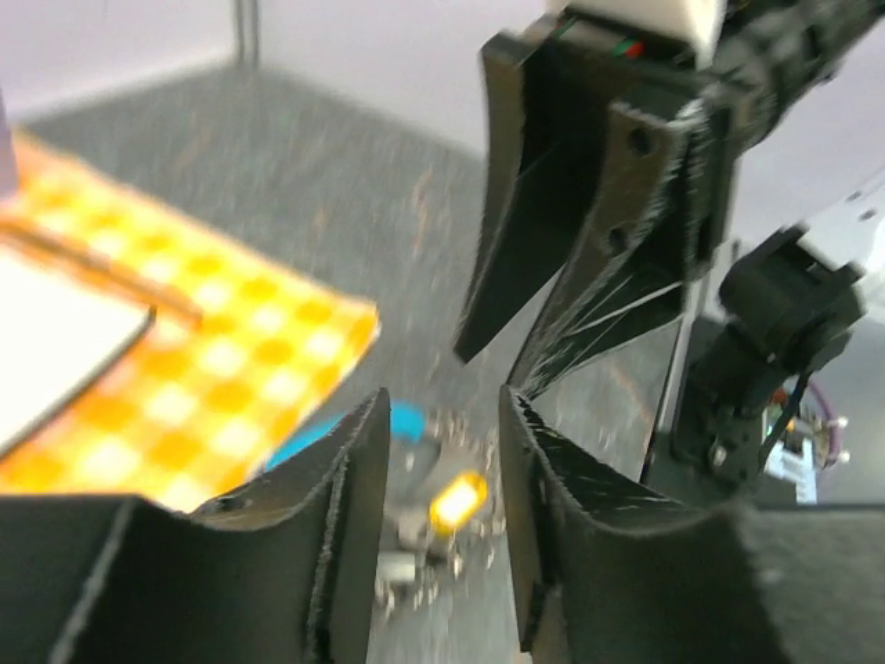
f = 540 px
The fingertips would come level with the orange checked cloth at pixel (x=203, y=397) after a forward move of 11.8 cm.
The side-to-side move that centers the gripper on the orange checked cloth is 16.4 cm to the left.
